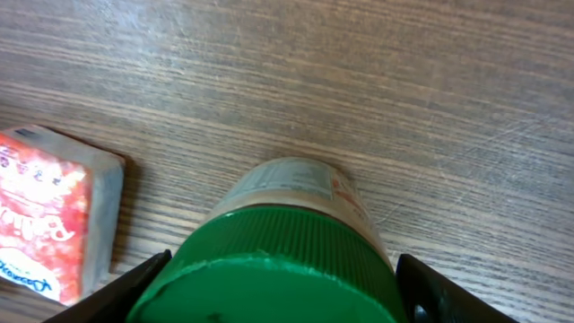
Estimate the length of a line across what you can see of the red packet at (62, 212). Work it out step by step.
Actual span ≈ 8.1 cm
Endpoints: (62, 134), (62, 304)
Span in pixels = 304 − 134 = 170 px
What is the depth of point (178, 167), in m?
0.141
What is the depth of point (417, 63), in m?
0.117
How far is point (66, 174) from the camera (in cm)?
11.8
